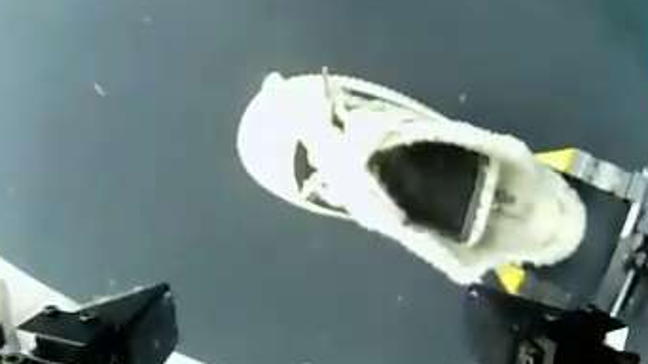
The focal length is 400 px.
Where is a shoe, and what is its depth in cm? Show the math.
Location: (342, 146)
Edge pixels: (384, 235), (441, 115)
Apparent size = √((441 − 384)² + (235 − 115)²) = 133 px
Real size ≈ 7.5 cm
Distance = focal length × real size ÷ apparent size = 400 × 7.5 ÷ 133 = 22.6 cm
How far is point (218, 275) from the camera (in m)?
0.32
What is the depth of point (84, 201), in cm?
32.4
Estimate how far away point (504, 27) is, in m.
0.30
